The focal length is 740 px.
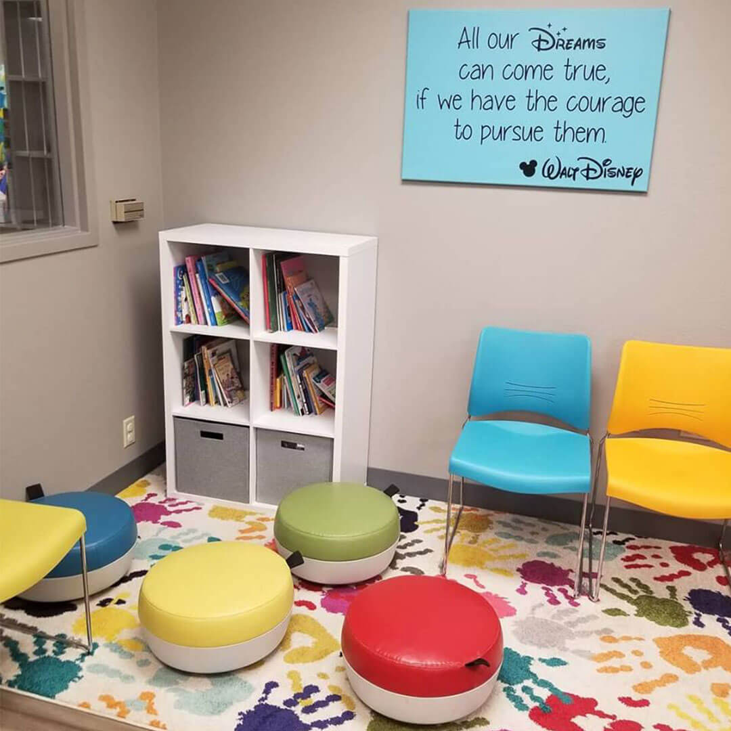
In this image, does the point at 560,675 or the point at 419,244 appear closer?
the point at 560,675

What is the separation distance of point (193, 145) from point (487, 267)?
1.32 meters

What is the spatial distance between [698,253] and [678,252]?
67 millimetres

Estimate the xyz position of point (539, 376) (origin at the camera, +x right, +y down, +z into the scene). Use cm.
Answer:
(64, 4, 274)

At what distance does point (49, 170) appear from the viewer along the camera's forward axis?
8.80 ft

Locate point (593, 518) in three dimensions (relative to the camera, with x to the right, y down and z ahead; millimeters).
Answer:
(903, 608, 2934)

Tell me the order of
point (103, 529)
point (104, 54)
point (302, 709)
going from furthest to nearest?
1. point (104, 54)
2. point (103, 529)
3. point (302, 709)

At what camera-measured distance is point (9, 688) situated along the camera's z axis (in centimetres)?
194

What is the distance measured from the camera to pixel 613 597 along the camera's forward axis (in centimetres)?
246

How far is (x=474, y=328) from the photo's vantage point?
2918mm

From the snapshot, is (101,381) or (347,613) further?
(101,381)

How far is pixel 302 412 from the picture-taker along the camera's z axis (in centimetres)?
297

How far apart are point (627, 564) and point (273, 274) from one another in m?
1.69

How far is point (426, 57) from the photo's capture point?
8.83 feet

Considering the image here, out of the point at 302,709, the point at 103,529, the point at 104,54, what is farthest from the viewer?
the point at 104,54

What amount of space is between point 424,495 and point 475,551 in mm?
461

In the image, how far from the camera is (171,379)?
2.96 m

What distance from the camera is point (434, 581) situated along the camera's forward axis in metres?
2.14

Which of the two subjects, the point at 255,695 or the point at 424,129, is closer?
the point at 255,695

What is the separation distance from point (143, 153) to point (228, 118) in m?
0.38

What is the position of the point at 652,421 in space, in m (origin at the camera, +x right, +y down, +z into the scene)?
(1.02, 0.20, 2.64)

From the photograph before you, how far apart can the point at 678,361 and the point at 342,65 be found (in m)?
1.65

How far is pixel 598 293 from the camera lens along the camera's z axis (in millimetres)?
2744
